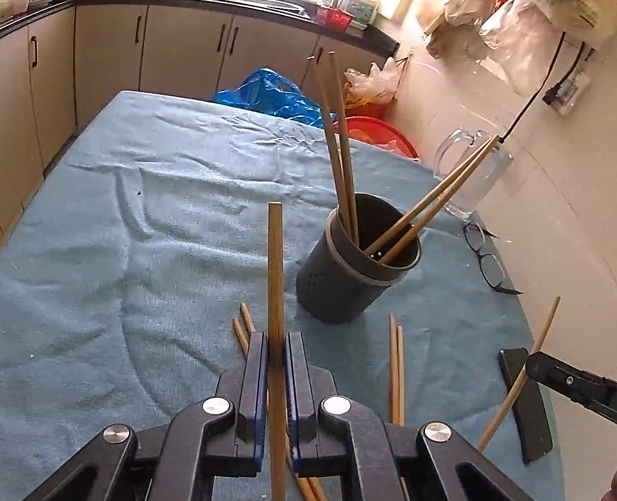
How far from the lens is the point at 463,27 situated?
0.732m

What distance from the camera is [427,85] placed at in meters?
0.989

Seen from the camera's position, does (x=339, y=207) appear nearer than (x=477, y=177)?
Yes

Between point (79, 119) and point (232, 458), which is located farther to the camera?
point (79, 119)

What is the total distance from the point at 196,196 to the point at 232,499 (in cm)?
30.3

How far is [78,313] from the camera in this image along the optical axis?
0.698ft

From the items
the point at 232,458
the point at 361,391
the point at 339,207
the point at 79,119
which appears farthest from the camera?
the point at 79,119

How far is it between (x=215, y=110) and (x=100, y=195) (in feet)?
0.869

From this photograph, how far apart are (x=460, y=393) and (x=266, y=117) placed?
502 millimetres

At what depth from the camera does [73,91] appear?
111.9cm

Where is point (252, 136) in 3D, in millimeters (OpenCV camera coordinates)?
(-82, -175, 469)

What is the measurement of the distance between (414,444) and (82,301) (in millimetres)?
265

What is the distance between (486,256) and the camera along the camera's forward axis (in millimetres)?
492

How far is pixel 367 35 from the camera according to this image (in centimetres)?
130.7

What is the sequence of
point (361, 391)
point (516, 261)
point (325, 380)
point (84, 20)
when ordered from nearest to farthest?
point (325, 380) → point (361, 391) → point (516, 261) → point (84, 20)

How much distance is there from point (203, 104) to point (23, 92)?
0.927 m

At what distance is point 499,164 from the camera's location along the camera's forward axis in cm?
46.8

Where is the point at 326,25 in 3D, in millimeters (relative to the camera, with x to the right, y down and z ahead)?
(105, -990, 1175)

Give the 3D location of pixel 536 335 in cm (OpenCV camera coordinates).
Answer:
(46.6, 16.6, 52.2)

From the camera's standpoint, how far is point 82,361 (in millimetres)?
192

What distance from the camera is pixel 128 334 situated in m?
0.223

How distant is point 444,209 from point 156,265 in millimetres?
480

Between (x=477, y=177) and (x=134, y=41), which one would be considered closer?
(x=477, y=177)
